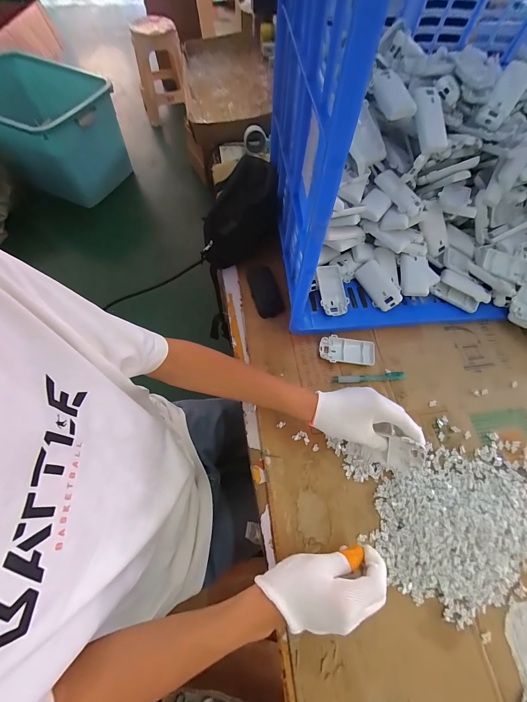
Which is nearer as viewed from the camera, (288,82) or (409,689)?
(409,689)

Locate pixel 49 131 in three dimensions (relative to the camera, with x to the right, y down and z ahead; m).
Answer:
(-0.921, -0.943, 1.189)

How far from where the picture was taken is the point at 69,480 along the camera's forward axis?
262 millimetres

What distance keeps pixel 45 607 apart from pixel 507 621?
1.666 ft

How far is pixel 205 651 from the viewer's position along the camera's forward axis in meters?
0.28

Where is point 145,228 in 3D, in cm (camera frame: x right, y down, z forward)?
(-68.0, -70.5, 159.3)

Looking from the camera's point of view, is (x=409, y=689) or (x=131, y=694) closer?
(x=131, y=694)

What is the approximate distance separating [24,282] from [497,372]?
2.225ft

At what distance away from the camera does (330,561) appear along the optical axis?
314mm

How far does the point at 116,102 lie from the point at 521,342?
2.54 metres

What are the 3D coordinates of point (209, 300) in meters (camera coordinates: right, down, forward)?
(-0.195, -0.182, 1.006)

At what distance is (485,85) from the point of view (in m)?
0.41

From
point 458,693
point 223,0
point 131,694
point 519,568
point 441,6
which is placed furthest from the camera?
point 223,0

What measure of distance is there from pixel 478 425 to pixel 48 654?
1.909 ft

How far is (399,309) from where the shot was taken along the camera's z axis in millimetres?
517

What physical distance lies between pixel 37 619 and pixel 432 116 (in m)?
0.78

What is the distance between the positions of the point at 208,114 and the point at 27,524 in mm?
1026

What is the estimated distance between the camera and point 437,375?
1.560 feet

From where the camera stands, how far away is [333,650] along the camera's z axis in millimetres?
331

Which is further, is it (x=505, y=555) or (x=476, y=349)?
(x=476, y=349)

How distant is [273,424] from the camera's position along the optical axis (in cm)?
44.7

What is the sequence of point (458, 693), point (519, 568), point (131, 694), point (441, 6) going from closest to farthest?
point (131, 694) < point (458, 693) < point (519, 568) < point (441, 6)

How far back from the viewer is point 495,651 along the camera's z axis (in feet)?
1.08
